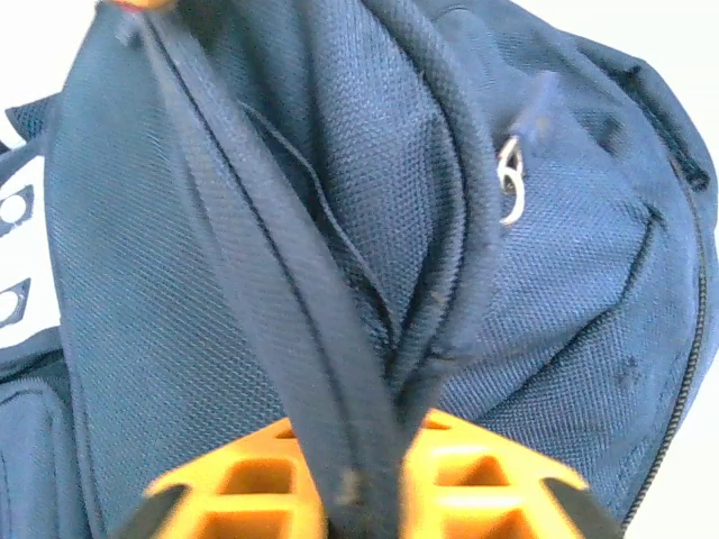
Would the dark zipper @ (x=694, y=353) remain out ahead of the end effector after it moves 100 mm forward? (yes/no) No
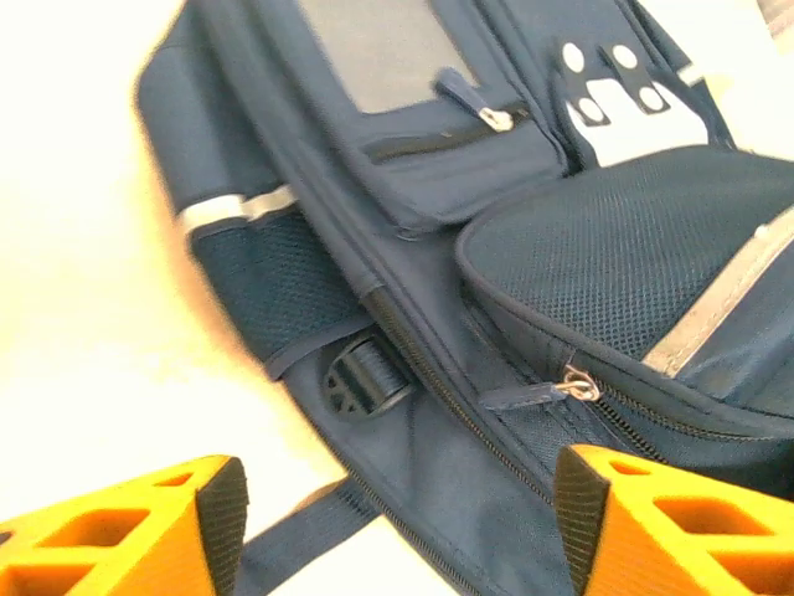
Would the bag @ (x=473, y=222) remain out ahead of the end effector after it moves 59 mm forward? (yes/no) Yes
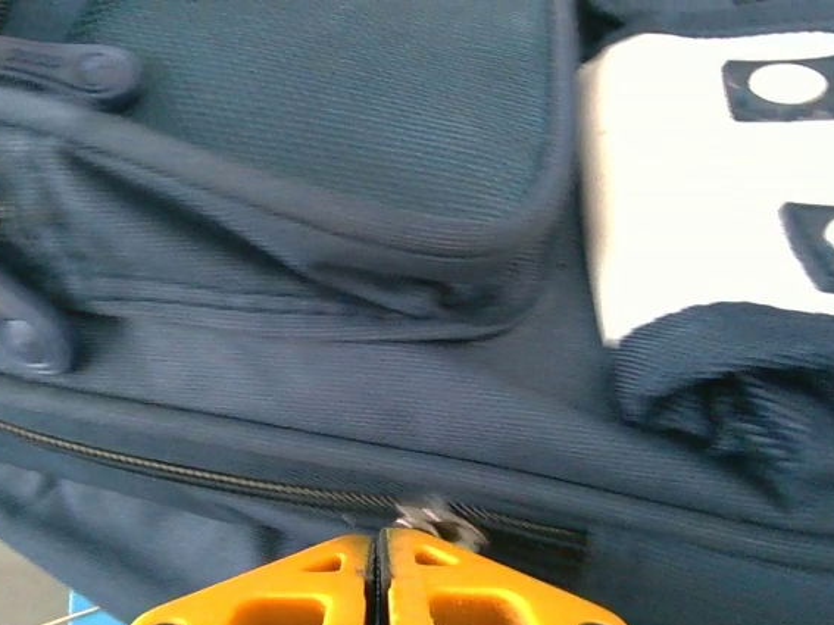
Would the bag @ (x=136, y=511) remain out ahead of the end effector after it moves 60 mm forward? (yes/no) No
